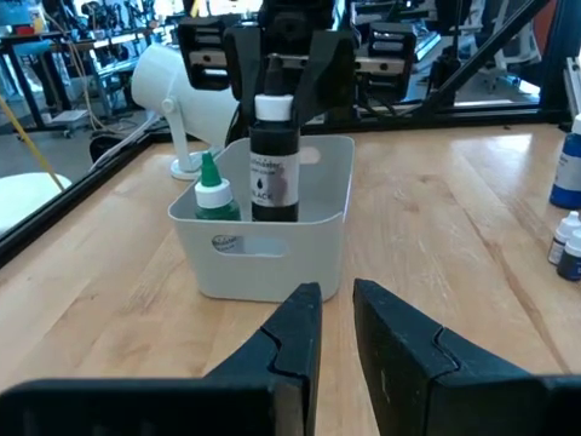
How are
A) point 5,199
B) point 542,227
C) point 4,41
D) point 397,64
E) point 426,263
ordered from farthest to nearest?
point 4,41 > point 5,199 > point 542,227 > point 426,263 > point 397,64

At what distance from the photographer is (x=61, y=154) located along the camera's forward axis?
130.30 inches

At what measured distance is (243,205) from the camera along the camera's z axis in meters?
0.46

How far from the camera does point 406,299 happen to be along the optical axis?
323 millimetres

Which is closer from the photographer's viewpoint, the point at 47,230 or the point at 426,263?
the point at 426,263

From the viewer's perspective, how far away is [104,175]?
629mm

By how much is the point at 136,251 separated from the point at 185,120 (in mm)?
199

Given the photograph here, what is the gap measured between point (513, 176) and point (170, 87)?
0.47 meters

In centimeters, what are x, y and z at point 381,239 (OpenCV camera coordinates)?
(9.5, 2.2, 40.7)

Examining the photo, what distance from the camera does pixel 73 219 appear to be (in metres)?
0.51

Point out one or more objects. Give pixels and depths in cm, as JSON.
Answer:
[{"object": "light grey rectangular plastic bin", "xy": [258, 248], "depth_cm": 31.4}]

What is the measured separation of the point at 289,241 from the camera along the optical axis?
11.18 inches

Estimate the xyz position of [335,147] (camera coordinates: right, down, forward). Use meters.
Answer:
(0.048, -0.075, 0.416)

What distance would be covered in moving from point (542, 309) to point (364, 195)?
0.809 feet

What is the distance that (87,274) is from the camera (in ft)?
1.31

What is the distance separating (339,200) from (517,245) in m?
0.18

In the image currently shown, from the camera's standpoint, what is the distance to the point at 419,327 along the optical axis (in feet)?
0.24

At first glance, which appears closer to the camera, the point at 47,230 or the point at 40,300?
the point at 40,300
